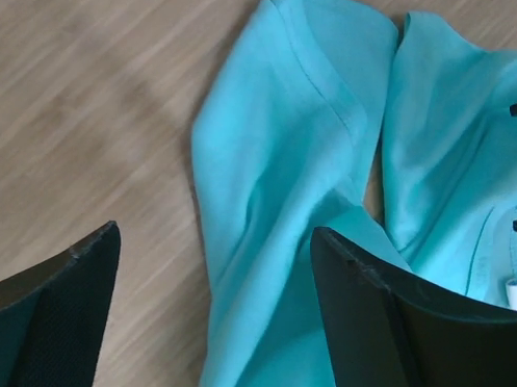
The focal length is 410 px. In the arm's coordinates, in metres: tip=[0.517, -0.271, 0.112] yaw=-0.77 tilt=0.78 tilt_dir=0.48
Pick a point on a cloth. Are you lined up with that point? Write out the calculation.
Cloth: pixel (285, 133)
Going straight down, the gripper lands at: (173, 191)
Offset right in the image ≈ 0.064 m
Offset up in the image ≈ 0.033 m
Image right, in the arm's axes = (cos(yaw), sin(yaw)) = (cos(-0.77), sin(-0.77)) = (0.718, -0.696)
Image up, in the arm's axes = (-sin(yaw), cos(yaw)) = (0.696, 0.718)
Move = offset right × image right + offset up × image up = 0.064 × (0.718, -0.696) + 0.033 × (0.696, 0.718) = (0.069, -0.021) m
Goal = tip + move = (0.517, -0.271) + (0.069, -0.021) = (0.586, -0.292) m
Length of the move = √(0.069² + (-0.021)²) = 0.072 m
Lined up (within 0.02 m)? 0.072 ≥ 0.02, so no
